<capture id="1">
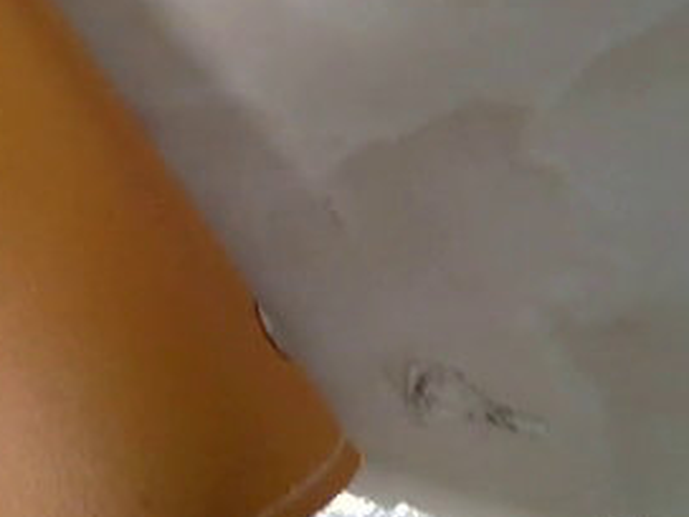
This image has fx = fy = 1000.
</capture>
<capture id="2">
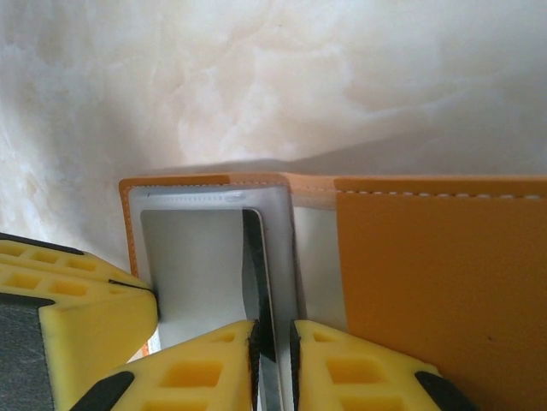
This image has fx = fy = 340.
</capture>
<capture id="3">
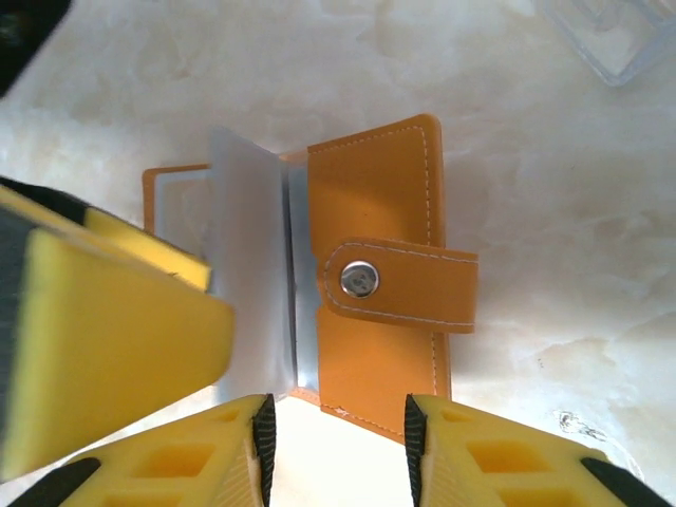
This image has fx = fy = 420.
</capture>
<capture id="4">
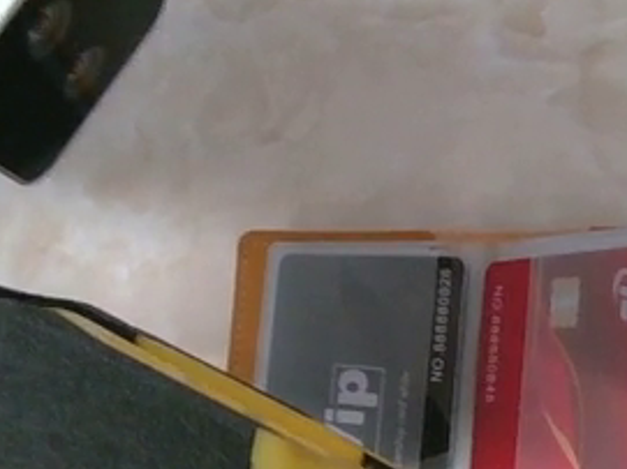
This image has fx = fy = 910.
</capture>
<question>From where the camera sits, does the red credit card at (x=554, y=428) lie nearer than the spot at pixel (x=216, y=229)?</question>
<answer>Yes</answer>
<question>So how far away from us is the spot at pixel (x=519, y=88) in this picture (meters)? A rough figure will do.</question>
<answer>0.23</answer>
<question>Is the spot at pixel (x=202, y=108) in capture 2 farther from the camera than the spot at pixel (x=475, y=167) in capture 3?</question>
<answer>No</answer>
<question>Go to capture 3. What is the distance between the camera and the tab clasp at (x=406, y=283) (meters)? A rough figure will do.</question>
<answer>0.11</answer>
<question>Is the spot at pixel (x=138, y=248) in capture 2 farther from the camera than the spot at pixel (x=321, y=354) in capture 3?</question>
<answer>No</answer>
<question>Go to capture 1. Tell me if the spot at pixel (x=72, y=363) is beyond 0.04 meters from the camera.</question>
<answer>Yes</answer>
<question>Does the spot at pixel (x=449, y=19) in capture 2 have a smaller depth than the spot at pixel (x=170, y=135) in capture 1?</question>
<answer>Yes</answer>
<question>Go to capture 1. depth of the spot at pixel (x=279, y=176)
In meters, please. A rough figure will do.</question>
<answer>0.10</answer>
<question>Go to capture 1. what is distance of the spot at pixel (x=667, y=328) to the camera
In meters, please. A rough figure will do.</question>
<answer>0.10</answer>
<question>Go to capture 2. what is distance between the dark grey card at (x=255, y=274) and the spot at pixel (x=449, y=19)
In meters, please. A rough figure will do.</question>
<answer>0.07</answer>
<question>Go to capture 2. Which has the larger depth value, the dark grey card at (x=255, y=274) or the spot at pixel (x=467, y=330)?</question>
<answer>dark grey card at (x=255, y=274)</answer>
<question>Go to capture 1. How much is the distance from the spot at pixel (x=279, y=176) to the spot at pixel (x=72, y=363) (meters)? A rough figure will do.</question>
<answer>0.03</answer>
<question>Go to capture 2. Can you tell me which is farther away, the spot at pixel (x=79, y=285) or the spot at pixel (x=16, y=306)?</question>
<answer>spot at pixel (x=79, y=285)</answer>
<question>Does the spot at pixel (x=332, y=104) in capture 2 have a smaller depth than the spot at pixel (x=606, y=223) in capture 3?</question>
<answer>Yes</answer>
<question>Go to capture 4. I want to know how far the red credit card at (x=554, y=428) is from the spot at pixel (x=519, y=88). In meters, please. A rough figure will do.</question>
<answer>0.09</answer>
